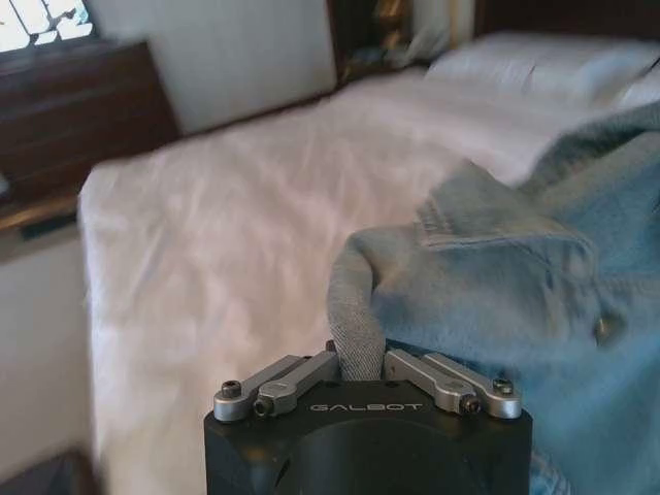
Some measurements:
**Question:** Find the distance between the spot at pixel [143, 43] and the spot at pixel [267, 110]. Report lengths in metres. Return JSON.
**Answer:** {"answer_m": 1.25}

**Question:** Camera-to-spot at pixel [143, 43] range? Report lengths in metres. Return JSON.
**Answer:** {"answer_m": 2.58}

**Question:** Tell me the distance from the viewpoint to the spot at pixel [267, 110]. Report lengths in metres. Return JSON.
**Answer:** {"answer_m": 3.66}

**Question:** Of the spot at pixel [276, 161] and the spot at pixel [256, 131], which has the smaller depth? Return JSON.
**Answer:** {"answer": "spot at pixel [276, 161]"}

